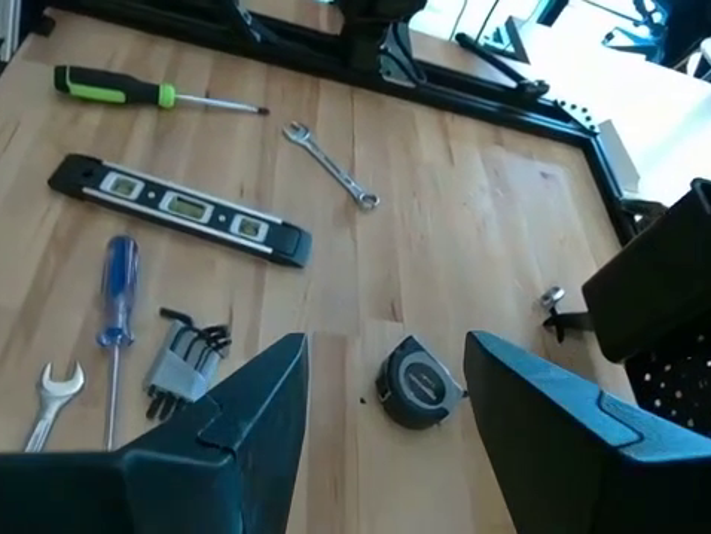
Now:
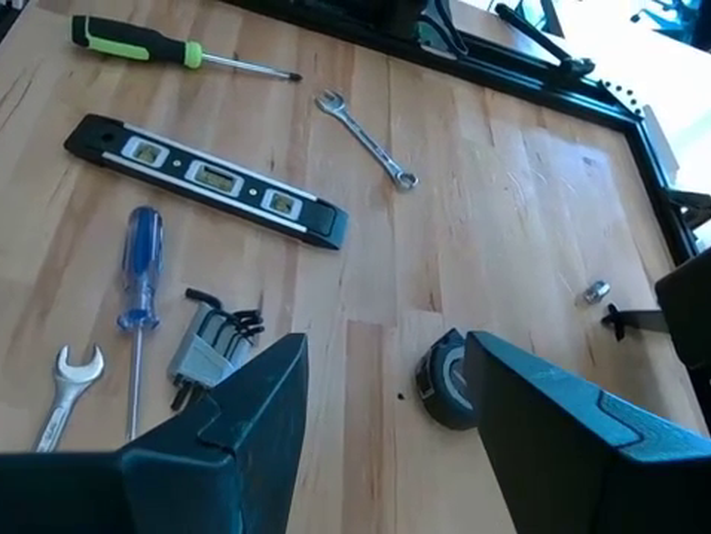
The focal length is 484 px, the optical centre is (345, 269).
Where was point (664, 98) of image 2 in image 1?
[627, 114]
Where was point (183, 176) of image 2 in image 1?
[157, 206]
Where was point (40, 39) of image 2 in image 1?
[26, 87]
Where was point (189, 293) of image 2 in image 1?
[163, 312]
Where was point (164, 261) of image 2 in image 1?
[139, 283]
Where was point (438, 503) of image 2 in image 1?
[397, 497]
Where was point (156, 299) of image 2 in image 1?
[132, 318]
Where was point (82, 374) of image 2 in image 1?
[64, 388]
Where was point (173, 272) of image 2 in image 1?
[148, 294]
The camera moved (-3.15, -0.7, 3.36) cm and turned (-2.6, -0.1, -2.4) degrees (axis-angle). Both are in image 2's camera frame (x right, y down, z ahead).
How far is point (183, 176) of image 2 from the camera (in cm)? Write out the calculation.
Match in image 1: (157, 206)
Lens distortion: small
Without the rotation = (157, 206) rotated by (2.6, 0.1, 2.4) degrees = (160, 176)
Parallax in x = 160 - 183 = -23 px
Pixels from centre = 160 - 345 = -185 px
Depth = (focal length × move right - pixels from centre × move ahead) / parallax = (484 × (-3.15) - (-185) × 3.36) / (-23) = (-1524.6 - (-621.6)) / (-23) = -903 / (-23) = 39.3 cm
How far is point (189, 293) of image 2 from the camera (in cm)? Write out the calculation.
Match in image 1: (163, 312)
Lens distortion: small
Without the rotation = (163, 312) rotated by (2.6, 0.1, 2.4) degrees = (163, 282)
Parallax in x = 163 - 189 = -26 px
Pixels from centre = 163 - 345 = -182 px
Depth = (focal length × move right - pixels from centre × move ahead) / parallax = (484 × (-3.15) - (-182) × 3.36) / (-26) = (-1524.6 - (-611.52)) / (-26) = -913.08 / (-26) = 35.1 cm
